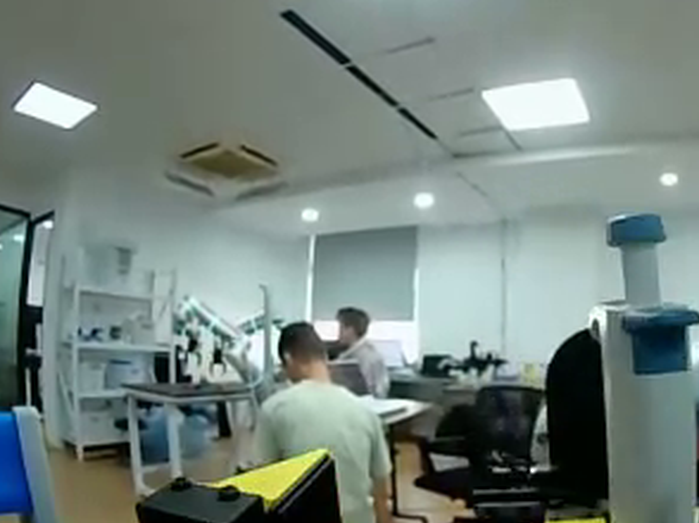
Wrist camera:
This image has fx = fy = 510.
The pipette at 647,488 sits 0.3 ft from the camera.
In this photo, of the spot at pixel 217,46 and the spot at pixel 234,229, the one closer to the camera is the spot at pixel 217,46.
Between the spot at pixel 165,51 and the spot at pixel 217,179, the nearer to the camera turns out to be the spot at pixel 165,51.
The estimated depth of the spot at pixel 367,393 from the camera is 9.6 ft.
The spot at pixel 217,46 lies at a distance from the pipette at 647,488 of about 9.6 ft.
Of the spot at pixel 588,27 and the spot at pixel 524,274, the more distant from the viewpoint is the spot at pixel 524,274.
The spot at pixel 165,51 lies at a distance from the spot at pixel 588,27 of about 7.6 ft.
